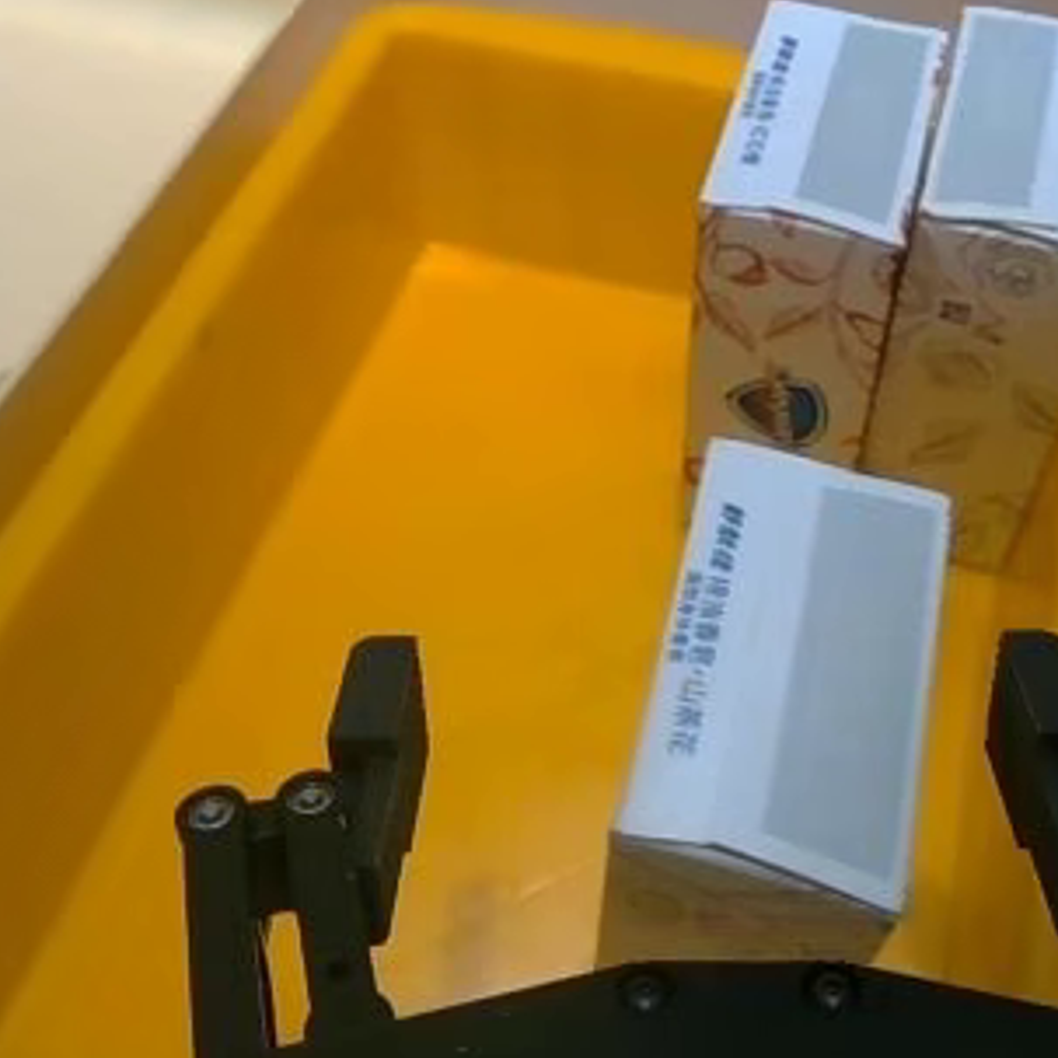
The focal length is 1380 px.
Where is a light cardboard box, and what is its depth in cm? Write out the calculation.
Location: (794, 679)
Edge pixels: (653, 697), (923, 731)
Size in pixels = √((923 − 653)² + (731 − 697)²) = 272 px
True size ≈ 3.4 cm
Distance from the camera = focal length × true size / size in pixels = 1380 × 3.4 / 272 = 17.2 cm
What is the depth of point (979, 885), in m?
0.246
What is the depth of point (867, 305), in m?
0.236
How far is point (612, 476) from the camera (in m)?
0.316
